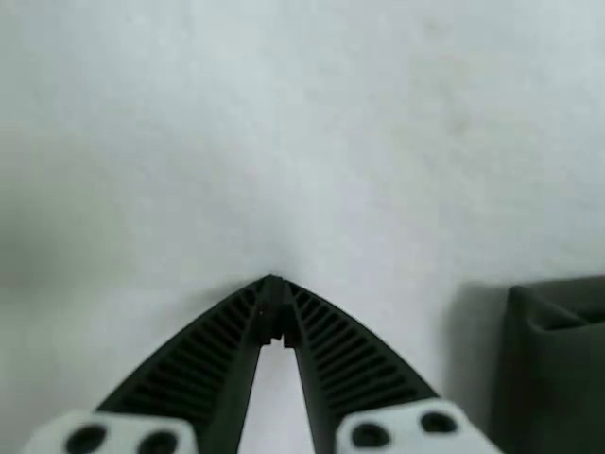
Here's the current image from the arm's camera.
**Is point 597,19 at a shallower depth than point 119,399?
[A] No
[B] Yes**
A

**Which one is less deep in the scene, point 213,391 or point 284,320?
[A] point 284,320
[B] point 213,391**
B

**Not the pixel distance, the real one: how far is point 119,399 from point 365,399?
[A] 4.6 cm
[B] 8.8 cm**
A

